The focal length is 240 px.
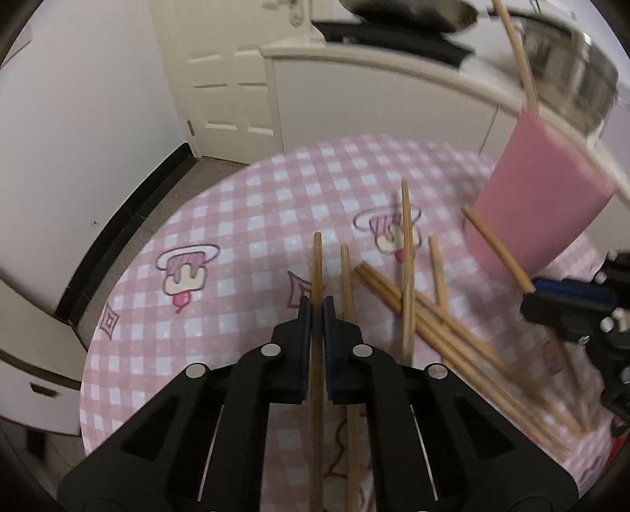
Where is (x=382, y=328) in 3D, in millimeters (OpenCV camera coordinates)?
(37, 49, 130)

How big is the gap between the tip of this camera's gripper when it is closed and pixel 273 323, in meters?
0.028

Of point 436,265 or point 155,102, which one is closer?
point 436,265

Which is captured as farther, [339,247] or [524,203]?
[339,247]

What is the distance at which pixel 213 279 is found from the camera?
0.492 feet

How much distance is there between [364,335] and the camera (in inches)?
5.05

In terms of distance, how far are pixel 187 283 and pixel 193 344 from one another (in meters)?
0.043

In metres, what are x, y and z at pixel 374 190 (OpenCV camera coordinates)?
(0.047, -0.043, 0.193)

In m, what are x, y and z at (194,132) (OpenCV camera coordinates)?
(-0.760, -0.682, 1.266)

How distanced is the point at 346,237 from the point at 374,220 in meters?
0.027

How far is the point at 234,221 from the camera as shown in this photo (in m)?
0.178

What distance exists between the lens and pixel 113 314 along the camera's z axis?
0.430 ft

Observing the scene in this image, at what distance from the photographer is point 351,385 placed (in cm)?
6.7

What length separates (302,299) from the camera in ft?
0.388

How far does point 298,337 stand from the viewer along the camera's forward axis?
3.47 inches

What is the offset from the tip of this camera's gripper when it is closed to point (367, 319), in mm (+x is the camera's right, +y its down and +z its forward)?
(29, 10, 3)

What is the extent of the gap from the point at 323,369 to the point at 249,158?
1360 mm

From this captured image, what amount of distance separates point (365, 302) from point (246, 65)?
1.099 meters

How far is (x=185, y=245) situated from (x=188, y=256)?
1.1cm

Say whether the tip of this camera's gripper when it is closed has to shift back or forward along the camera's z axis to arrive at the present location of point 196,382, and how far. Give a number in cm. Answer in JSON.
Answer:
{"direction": "back", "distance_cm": 7.1}

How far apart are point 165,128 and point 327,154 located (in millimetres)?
1441

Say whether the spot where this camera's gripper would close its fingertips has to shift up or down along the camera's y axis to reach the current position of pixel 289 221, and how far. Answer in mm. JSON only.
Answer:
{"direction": "up", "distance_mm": 50}

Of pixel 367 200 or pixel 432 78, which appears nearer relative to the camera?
pixel 367 200

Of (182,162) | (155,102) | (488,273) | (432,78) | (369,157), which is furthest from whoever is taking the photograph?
(182,162)

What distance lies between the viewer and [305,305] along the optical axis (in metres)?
0.112

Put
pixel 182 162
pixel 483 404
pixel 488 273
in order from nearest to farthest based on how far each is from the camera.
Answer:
pixel 483 404 → pixel 488 273 → pixel 182 162

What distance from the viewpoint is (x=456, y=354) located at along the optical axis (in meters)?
0.112
